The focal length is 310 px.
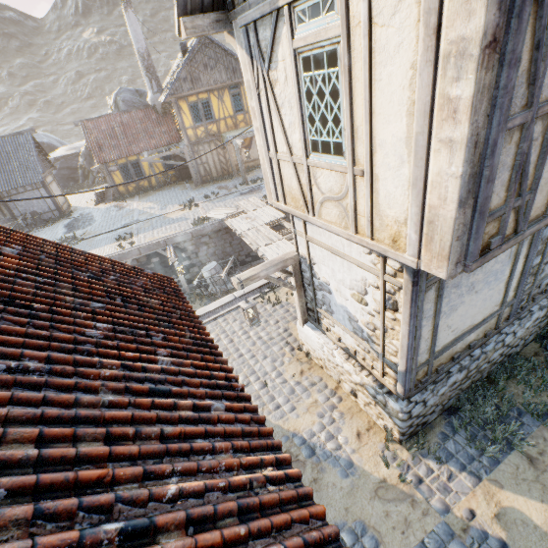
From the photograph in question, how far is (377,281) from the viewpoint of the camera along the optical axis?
194 inches

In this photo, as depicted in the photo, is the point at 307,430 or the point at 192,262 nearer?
the point at 307,430

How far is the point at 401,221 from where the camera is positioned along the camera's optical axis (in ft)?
12.4

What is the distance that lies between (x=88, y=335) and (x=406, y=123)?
4.06 m

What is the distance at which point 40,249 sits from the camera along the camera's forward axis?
486 cm

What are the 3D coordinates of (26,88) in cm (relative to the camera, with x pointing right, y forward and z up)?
(-5672, 7202, 4207)

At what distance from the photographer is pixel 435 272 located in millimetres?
3649

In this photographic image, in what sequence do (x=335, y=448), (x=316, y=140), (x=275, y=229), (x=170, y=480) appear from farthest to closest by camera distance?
(x=275, y=229)
(x=335, y=448)
(x=316, y=140)
(x=170, y=480)

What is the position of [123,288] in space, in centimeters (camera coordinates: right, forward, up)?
(-245, 502, -24)

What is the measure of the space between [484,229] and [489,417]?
4.52m

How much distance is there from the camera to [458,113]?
2.76 m

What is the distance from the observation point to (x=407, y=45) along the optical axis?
291 cm

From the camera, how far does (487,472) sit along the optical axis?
5329mm

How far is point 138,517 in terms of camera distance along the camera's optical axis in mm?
1970

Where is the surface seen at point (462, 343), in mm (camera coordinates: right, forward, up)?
(3505, 5918, -1310)

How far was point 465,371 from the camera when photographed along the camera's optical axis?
238 inches

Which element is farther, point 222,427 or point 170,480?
point 222,427

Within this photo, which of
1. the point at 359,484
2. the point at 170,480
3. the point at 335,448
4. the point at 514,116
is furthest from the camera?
the point at 335,448

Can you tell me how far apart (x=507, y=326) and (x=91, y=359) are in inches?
298

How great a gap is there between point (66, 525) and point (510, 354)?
27.0 ft

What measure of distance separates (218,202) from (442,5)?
1837 centimetres

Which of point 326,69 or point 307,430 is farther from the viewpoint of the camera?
point 307,430

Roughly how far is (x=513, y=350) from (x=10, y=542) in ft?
27.9
